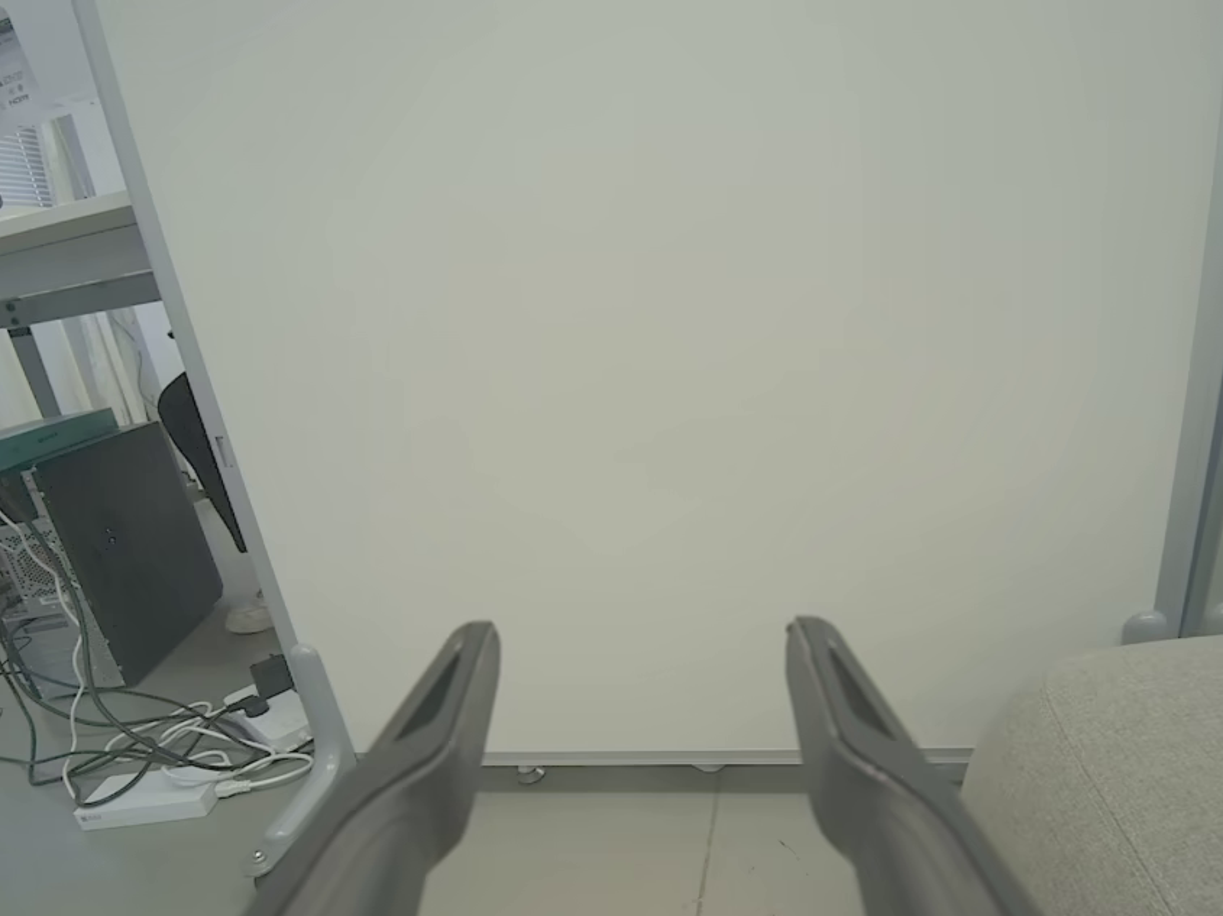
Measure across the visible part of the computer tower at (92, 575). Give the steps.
True span ~ 44.8 cm
Opposite edges: (49, 457), (133, 684)
Span in pixels = sqrt((133 - 49)**2 + (684 - 457)**2) = 242 px
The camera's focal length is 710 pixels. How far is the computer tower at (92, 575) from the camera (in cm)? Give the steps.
Distance from the camera = focal length * true span / span in pixels = 710 * 44.8 / 242 = 131.4 cm
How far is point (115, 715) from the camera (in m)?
1.238
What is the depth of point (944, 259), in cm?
60.4
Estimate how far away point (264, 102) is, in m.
0.627
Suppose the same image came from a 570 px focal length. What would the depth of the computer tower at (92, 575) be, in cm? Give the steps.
Distance from the camera = focal length * true span / span in pixels = 570 * 44.8 / 242 = 105.5 cm
